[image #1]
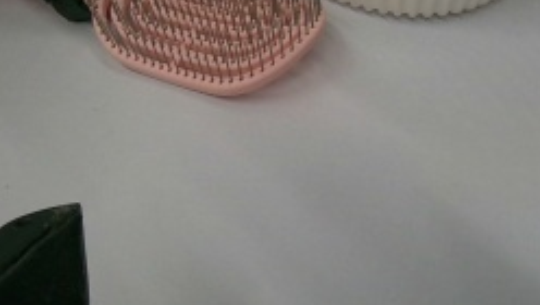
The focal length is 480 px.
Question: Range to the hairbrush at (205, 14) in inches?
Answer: 9.2

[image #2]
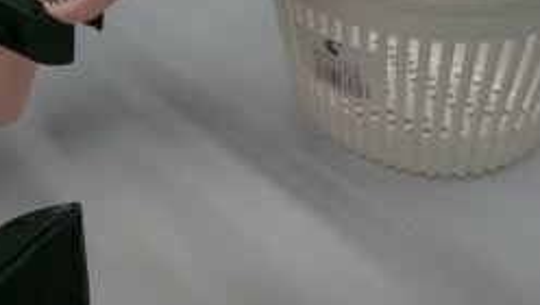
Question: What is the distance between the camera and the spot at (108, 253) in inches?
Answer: 9.2

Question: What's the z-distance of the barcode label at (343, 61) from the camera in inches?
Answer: 8.0

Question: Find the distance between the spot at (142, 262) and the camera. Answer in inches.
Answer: 8.9

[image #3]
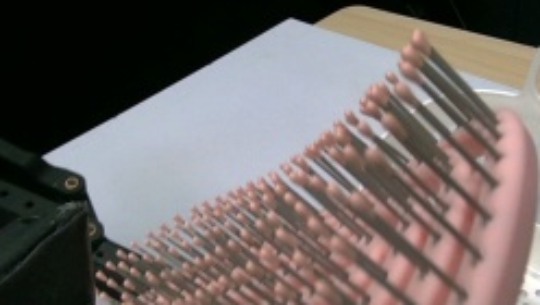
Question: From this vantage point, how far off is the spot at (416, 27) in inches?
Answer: 20.9

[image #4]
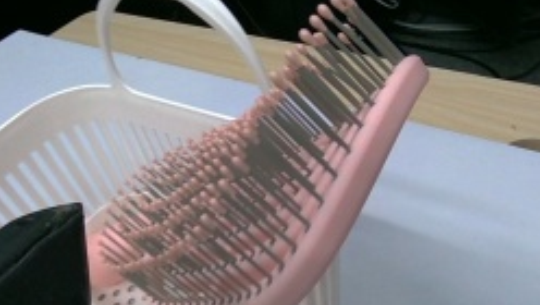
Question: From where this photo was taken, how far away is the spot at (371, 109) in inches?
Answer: 3.7

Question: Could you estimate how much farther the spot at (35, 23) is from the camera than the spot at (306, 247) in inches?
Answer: 39.8

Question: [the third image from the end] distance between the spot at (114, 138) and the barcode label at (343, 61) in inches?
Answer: 6.2

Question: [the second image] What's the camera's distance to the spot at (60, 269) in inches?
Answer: 2.9

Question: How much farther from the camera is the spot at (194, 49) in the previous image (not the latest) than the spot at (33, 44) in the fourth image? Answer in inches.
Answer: 24.2

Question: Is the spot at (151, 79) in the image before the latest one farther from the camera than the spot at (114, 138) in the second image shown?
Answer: Yes.

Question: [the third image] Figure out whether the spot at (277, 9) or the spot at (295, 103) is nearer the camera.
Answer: spot at (295, 103)

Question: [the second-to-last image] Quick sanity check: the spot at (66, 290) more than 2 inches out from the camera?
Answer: Yes.

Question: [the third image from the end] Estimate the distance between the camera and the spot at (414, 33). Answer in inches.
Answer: 6.8

